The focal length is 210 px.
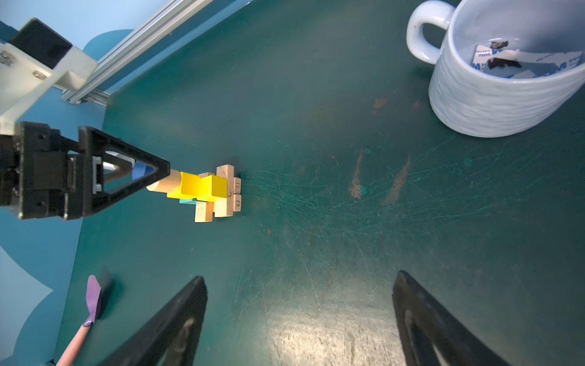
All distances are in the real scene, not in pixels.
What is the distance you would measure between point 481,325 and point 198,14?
2.140 ft

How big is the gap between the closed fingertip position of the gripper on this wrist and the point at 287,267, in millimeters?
196

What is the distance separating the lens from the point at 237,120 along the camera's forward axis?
14.86 inches

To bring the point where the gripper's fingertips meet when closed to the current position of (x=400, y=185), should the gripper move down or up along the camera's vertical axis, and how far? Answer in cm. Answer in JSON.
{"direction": "up", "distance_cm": 3.1}

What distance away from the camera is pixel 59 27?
1.639ft

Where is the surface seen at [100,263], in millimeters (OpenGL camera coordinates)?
(-477, -221, -504)

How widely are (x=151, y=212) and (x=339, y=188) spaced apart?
418 millimetres

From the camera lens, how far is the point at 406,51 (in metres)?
0.259

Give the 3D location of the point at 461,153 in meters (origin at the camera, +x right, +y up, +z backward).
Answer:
(0.170, 0.013, -0.211)

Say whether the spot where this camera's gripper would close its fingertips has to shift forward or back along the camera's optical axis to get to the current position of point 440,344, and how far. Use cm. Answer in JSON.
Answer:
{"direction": "back", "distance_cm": 2.6}

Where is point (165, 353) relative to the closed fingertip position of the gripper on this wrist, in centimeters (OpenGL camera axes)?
(-4.6, -1.3, 1.9)

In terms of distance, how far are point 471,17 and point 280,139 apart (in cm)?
24.1

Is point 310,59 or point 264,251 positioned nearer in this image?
point 264,251

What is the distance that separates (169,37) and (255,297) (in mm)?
584

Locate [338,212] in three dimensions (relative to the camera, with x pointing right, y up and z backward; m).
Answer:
(0.056, -0.052, -0.257)

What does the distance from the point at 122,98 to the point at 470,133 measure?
0.861 metres

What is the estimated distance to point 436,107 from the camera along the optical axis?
0.216 meters

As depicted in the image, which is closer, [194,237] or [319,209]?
[319,209]

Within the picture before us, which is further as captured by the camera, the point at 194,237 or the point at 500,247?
the point at 194,237

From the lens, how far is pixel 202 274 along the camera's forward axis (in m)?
0.343

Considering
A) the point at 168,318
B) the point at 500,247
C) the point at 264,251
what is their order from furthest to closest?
the point at 264,251, the point at 500,247, the point at 168,318

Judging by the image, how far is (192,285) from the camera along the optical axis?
0.088 metres

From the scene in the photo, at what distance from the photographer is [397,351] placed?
203 mm

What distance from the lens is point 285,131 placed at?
32.2 cm

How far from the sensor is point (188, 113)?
0.458 metres

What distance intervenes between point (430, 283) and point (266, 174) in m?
0.235

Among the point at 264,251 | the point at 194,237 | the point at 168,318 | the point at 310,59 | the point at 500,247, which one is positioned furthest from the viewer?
the point at 194,237
